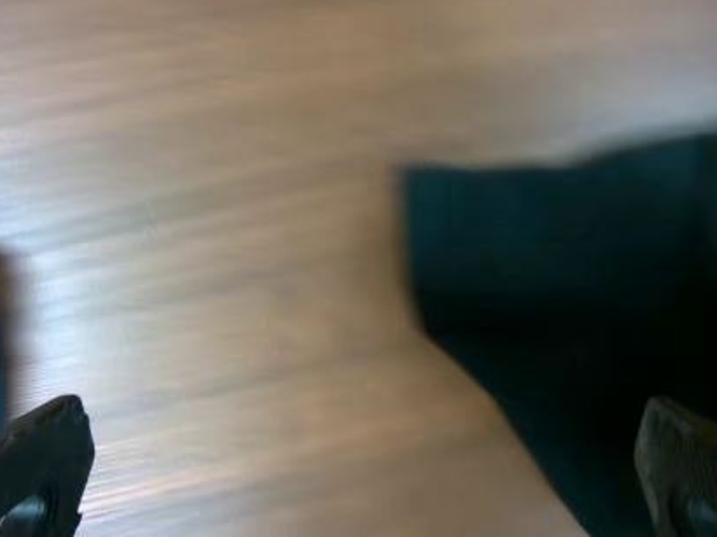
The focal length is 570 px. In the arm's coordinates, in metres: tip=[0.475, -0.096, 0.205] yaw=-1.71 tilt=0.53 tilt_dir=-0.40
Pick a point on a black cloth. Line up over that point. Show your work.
Black cloth: at (653, 271)
Spot straight below the gripper: (305, 305)
Error right in the image ≈ 0.207 m
Error up in the image ≈ 0.020 m
Image right, in the arm's axes = (cos(yaw), sin(yaw)) = (cos(-1.71), sin(-1.71)) = (-0.139, -0.990)
Image up, in the arm's axes = (-sin(yaw), cos(yaw)) = (0.990, -0.139)
Move = error right × image right + error up × image up = 0.207 × (-0.139, -0.990) + 0.020 × (0.990, -0.139) = (-0.009, -0.208) m
Target = tip + move = (0.475, -0.096) + (-0.009, -0.208) = (0.466, -0.304) m
Distance to move = √((-0.009)² + (-0.208)²) = 0.208 m
Already lined up (within 0.02 m)? 0.208 ≥ 0.02, so no
